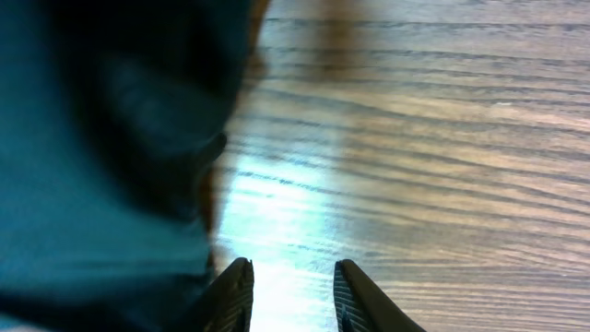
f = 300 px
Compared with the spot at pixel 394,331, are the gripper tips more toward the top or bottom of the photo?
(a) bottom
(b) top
(b)
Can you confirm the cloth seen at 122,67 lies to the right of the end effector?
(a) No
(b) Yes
(a)
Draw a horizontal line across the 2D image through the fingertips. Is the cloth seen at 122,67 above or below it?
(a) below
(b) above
(b)
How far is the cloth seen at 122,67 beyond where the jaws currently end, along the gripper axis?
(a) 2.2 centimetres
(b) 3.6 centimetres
(a)
